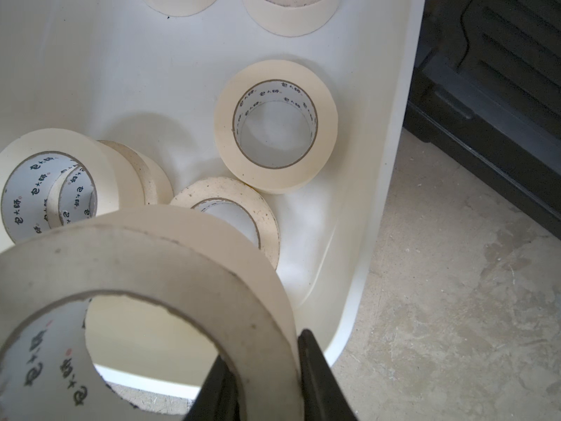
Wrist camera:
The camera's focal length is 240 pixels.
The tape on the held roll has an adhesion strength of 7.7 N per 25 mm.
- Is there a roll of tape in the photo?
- Yes, there is.
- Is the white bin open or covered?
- The white bin is open at the top.
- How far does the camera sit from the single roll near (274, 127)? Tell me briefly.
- Estimated at 259 millimeters.
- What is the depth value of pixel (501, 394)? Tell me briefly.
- Estimated at 255 millimeters.
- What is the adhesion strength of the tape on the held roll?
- 7.7 N per 25 mm
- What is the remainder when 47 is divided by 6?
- The remainder is 5, because 6 times 7 is 42 and 47 minus 42 is 5.
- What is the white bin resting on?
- The white bin is resting on a grey, concrete-like floor.
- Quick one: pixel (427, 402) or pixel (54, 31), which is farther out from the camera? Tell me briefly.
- That would be pixel (427, 402).
